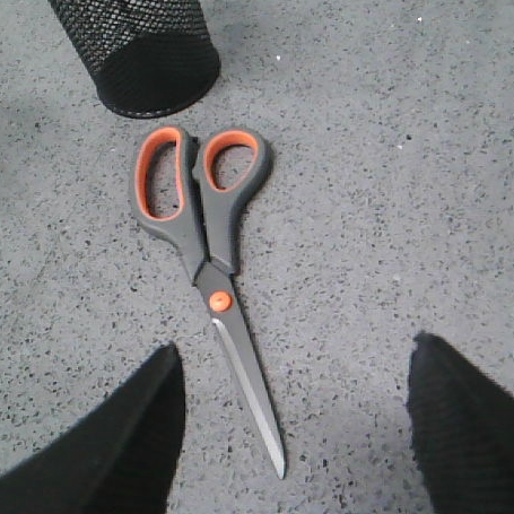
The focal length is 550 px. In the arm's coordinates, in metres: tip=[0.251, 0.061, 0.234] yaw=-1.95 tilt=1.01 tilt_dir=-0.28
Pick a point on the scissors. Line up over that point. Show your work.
Scissors: at (201, 231)
Where the gripper would land: (359, 497)
Offset right in the picture ≈ -0.067 m
Offset up in the picture ≈ 0.125 m
Picture right, in the arm's axes = (cos(yaw), sin(yaw)) = (cos(-1.95), sin(-1.95)) = (-0.370, -0.929)
Picture up, in the arm's axes = (-sin(yaw), cos(yaw)) = (0.929, -0.370)
Move = offset right × picture right + offset up × picture up = -0.067 × (-0.370, -0.929) + 0.125 × (0.929, -0.370) = (0.141, 0.016) m
New position = tip + move = (0.251, 0.061) + (0.141, 0.016) = (0.392, 0.077) m
Length of the move = √(0.141² + 0.016²) = 0.142 m
Already lined up (within 0.02 m)? 0.142 ≥ 0.02, so no
